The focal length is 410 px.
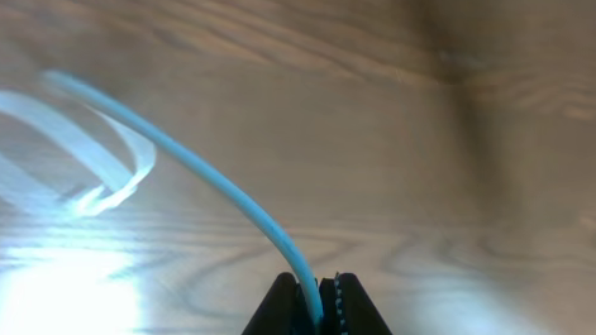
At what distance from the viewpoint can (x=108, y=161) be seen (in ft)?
1.098

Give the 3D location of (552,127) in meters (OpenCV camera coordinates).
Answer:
(0.379, -0.060, 0.591)

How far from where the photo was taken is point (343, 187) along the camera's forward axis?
0.443m

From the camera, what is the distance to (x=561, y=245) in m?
0.664

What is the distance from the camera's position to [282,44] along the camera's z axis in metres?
0.378

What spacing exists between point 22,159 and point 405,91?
362mm

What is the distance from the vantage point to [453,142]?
504mm

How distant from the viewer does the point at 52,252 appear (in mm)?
331

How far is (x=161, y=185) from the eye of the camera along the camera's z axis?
1.173ft

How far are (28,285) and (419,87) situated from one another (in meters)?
0.413

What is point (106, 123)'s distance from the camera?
1.076ft

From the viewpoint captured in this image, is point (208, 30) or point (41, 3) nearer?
point (41, 3)

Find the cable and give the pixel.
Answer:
(187, 159)

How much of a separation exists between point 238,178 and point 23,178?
0.543ft

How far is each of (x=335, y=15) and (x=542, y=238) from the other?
0.498 metres

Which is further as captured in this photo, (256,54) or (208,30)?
(256,54)

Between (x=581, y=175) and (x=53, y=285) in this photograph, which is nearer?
(x=53, y=285)

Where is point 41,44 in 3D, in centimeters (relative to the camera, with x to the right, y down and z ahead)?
(-18.4, -8.8, 29.8)
